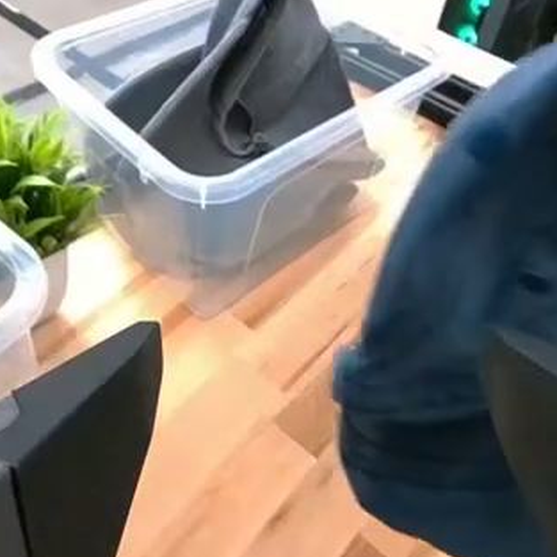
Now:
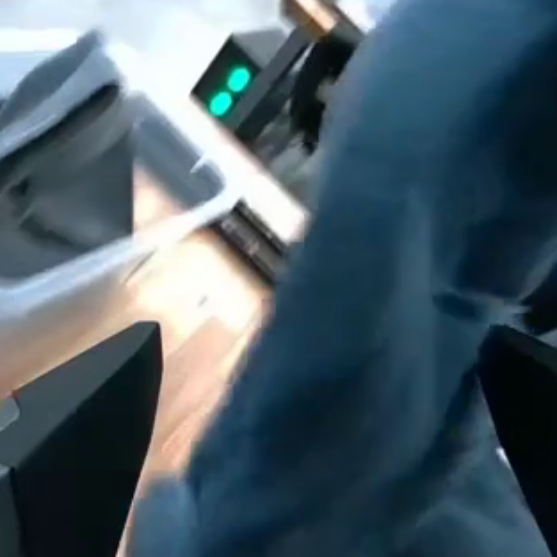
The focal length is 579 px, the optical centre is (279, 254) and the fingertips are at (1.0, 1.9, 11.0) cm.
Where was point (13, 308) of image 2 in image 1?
[229, 192]
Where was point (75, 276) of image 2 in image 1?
[285, 158]
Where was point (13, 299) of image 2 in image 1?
[227, 185]
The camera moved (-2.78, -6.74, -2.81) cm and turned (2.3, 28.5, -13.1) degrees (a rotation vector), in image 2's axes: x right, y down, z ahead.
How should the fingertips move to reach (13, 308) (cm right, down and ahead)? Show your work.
Same point in image 1: (229, 192)
Lens distortion: small
Without the rotation = (229, 192) rotated by (-2.3, -28.5, 13.1) degrees = (-82, 158)
Shift in y = 158 - 308 = -150 px
Pixels from centre = 158 - 254 = -96 px
Depth = (focal length * move down - pixels from centre * move ahead) / shift = (579 * (-6.74) - (-96) * (-2.81)) / (-150) = (-3902.46 - 269.76) / (-150) = -4172.22 / (-150) = 27.8 cm
Right of the camera = (x - centre x) * depth / focal length = (13 - 279) * 27.8 / 579 = -12.8 cm
Down from the camera = (y - centre y) * depth / focal length = (308 - 254) * 27.8 / 579 = 2.6 cm
From the fingertips = (right, down, depth) - fingertips = (-12.8, 2.6, 27.8) - (1.0, 1.9, 11.0) = (-13.8, 0.7, 16.8) cm
Between the fingers? no
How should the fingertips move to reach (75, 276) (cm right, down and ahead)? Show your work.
Same point in image 1: (285, 158)
Lens distortion: small
Without the rotation = (285, 158) rotated by (-2.3, -28.5, 13.1) degrees = (-1, 140)
Shift in y = 140 - 276 = -136 px
Pixels from centre = 140 - 254 = -114 px
Depth = (focal length * move down - pixels from centre * move ahead) / shift = (579 * (-6.74) - (-114) * (-2.81)) / (-136) = (-3902.46 - 320.34) / (-136) = -4222.8 / (-136) = 31.1 cm
Right of the camera = (x - centre x) * depth / focal length = (75 - 279) * 31.1 / 579 = -11.0 cm
Down from the camera = (y - centre y) * depth / focal length = (276 - 254) * 31.1 / 579 = 1.2 cm
From the fingertips = (right, down, depth) - fingertips = (-11.0, 1.2, 31.1) - (1.0, 1.9, 11.0) = (-12.0, -0.7, 20.1) cm
Between the fingers? no
